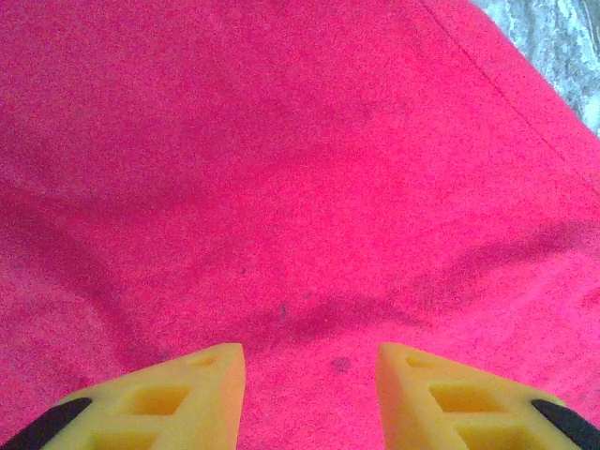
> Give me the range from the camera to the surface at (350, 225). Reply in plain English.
16.0 centimetres, roughly.
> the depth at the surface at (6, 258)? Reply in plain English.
It's about 11.5 centimetres away.
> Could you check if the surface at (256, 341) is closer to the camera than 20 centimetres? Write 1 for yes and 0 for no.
1
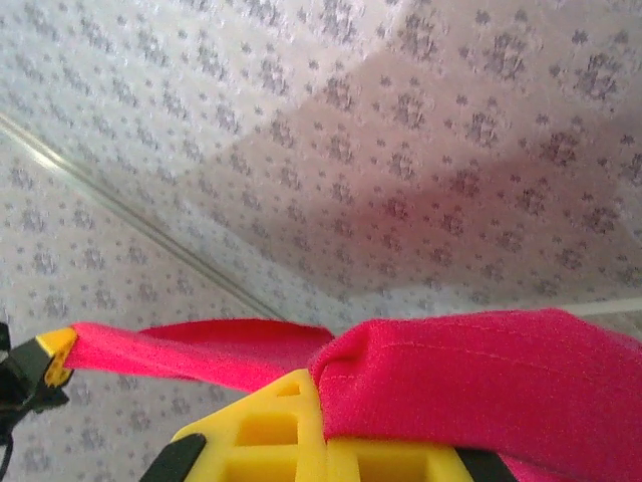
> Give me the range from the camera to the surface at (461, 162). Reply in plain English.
49.4 centimetres, roughly.
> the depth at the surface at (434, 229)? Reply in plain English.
It's about 60.8 centimetres away.
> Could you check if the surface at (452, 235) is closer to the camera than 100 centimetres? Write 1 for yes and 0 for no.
1
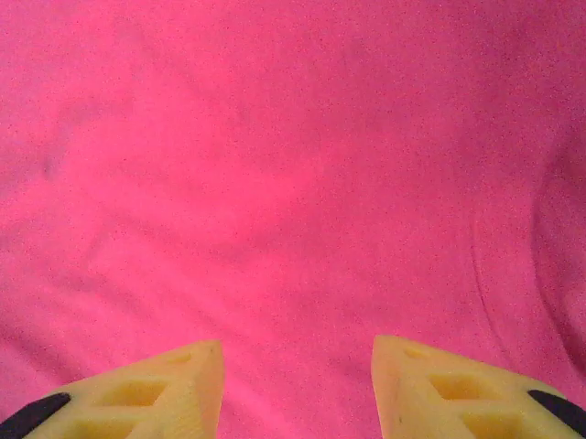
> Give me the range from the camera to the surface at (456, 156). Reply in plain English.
14.1 centimetres, roughly.
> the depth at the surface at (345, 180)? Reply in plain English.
It's about 15.9 centimetres away.
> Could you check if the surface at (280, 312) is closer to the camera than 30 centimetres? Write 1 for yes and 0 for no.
1
